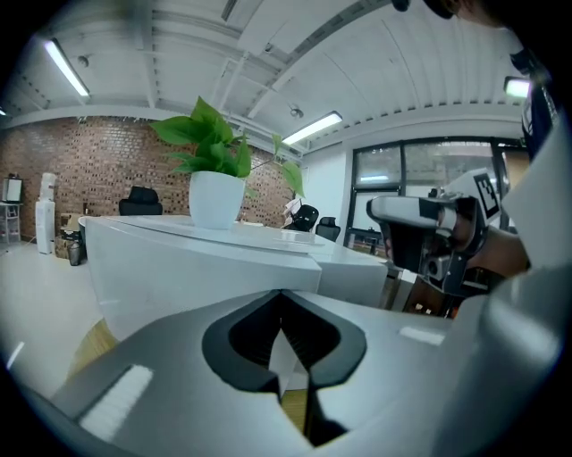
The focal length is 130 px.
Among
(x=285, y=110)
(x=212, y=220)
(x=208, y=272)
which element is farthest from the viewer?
(x=285, y=110)

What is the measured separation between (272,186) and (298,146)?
3.664 feet

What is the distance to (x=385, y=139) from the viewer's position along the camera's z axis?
1835 mm

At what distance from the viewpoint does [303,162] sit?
326.3 cm

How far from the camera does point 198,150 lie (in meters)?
0.165

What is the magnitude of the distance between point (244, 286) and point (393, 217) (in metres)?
0.167

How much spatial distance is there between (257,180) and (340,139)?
74.03 inches

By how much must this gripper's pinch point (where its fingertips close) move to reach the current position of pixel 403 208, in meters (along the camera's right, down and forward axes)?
(0.124, -0.074, 0.008)

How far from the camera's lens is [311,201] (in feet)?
9.975

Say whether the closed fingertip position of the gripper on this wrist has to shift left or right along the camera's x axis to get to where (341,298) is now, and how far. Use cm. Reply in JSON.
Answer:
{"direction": "right", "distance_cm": 5.3}

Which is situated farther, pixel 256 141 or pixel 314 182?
pixel 314 182

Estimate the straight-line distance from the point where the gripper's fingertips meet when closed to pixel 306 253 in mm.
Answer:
48

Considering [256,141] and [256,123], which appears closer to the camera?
[256,123]

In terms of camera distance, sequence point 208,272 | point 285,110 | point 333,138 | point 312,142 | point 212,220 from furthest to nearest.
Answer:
point 312,142 > point 333,138 > point 285,110 > point 212,220 > point 208,272

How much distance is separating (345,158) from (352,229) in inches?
55.96

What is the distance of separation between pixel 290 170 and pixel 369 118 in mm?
2803

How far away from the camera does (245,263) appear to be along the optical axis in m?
0.099

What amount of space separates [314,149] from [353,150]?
35.04 inches

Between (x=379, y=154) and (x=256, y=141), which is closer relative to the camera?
(x=379, y=154)

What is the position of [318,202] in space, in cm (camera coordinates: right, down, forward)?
(80.5, -56.2, 288.6)

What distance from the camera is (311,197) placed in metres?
3.044

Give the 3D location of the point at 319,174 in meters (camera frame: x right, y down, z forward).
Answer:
(0.845, -1.199, 2.870)

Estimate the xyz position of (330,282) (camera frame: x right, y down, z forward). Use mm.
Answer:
(46, 53, 120)

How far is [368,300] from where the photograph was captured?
0.417ft

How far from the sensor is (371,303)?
0.128 m

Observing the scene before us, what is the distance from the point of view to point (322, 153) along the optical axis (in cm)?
281.2
